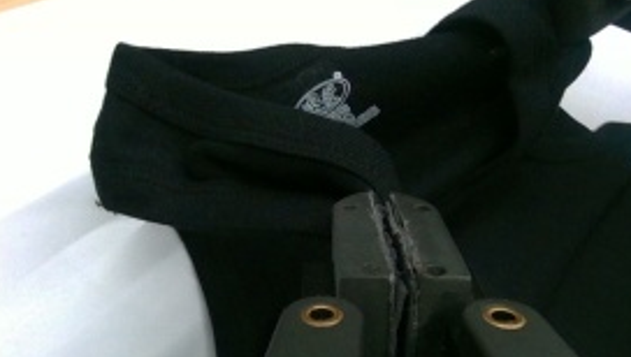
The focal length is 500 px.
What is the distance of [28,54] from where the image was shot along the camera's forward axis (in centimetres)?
30.0

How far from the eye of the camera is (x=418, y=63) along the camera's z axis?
19.2 centimetres

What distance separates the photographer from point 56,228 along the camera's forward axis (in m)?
0.215

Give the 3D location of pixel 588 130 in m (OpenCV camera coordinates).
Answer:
(0.181, -0.031, 0.326)

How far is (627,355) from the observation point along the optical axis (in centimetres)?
20.8

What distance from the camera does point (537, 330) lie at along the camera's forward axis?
0.222 ft

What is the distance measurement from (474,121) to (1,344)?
0.659 feet

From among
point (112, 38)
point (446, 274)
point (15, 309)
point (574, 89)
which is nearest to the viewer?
point (446, 274)

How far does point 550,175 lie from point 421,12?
198 mm

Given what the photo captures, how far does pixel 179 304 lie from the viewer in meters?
0.198

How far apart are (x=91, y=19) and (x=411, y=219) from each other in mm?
308

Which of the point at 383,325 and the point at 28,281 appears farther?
the point at 28,281

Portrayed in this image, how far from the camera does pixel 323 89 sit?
18.6 cm

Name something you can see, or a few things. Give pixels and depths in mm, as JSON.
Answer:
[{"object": "small white label", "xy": [337, 105], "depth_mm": 188}]

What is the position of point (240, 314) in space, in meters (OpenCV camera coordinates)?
(-0.029, 0.053, 0.196)

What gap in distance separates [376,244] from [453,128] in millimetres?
137

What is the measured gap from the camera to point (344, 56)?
189 mm

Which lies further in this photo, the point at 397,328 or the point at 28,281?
the point at 28,281
